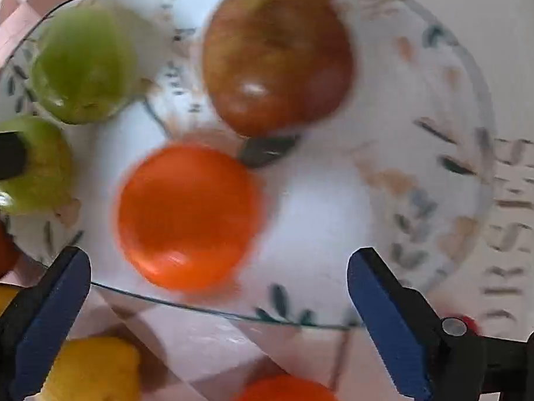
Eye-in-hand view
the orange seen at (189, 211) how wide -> 5.5 cm
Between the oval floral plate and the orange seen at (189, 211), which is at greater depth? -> The oval floral plate
